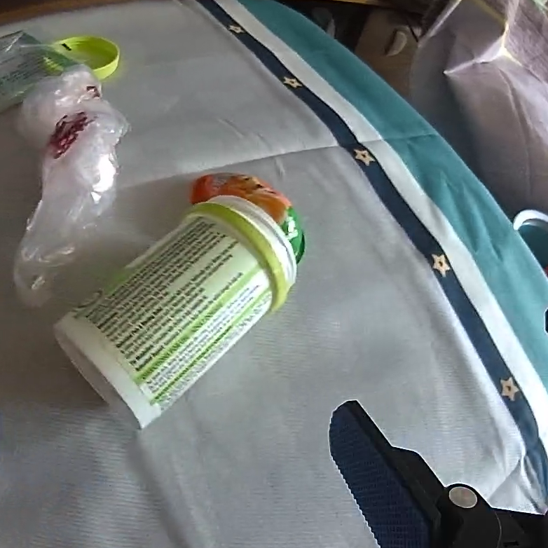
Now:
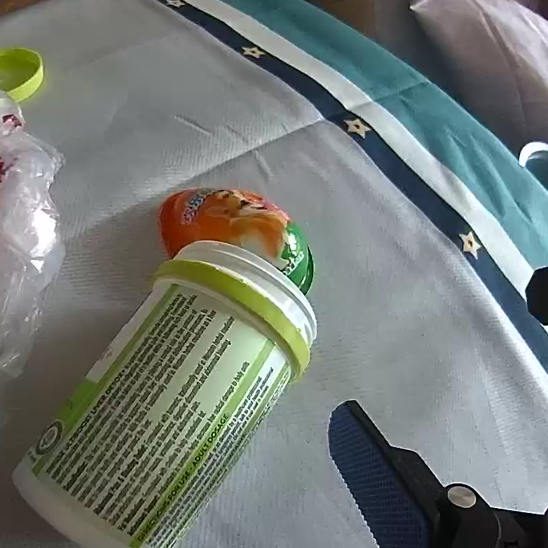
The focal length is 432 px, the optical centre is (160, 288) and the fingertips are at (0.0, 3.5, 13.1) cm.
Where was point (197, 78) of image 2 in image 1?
[242, 93]
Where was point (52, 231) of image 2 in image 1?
[111, 177]
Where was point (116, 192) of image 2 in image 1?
[162, 163]
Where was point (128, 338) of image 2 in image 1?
[160, 245]
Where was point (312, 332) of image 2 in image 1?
[291, 275]
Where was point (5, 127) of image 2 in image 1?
[88, 95]
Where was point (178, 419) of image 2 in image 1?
[187, 295]
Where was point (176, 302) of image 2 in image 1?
[199, 226]
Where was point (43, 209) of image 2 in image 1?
[108, 158]
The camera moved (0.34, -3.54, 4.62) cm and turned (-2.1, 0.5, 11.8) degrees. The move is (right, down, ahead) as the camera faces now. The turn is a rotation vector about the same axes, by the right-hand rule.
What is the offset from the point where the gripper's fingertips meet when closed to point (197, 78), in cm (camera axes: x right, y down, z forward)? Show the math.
Match in image 1: (242, 93)
Lens distortion: too large to triangulate
Estimated depth ≈ 23.2 cm
Right of the camera ≈ 2.2 cm
Down from the camera ≈ -12.4 cm
Offset = (right, down, depth) - fingertips = (2.2, -12.4, 23.2) - (0.0, 3.5, 13.1) = (2.2, -15.9, 10.1) cm
If I closed now, would that point be between the fingertips? no
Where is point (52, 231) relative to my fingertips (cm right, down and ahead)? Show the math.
Match in image 1: (111, 177)
Lens distortion: small
Corrected for the turn = (111, 177) rotated by (2.1, -0.5, -11.8) degrees = (83, 173)
Shift in y = 173 - 231 = -58 px
Pixels from centre = 173 - 288 = -115 px
Depth = (focal length · move down - pixels from centre · move ahead) / shift = (432 · (-3.54) - (-115) · 4.62) / (-58) = (-1529.28 - (-531.3)) / (-58) = -997.98 / (-58) = 17.2 cm
Right of the camera = (x - centre x) · depth / focal length = (52 - 160) · 17.2 / 432 = -4.3 cm
Down from the camera = (y - centre y) · depth / focal length = (231 - 288) · 17.2 / 432 = -2.3 cm
Offset = (right, down, depth) - fingertips = (-4.3, -2.3, 17.2) - (0.0, 3.5, 13.1) = (-4.3, -5.8, 4.1) cm
If I closed now, would that point be between the fingertips? no
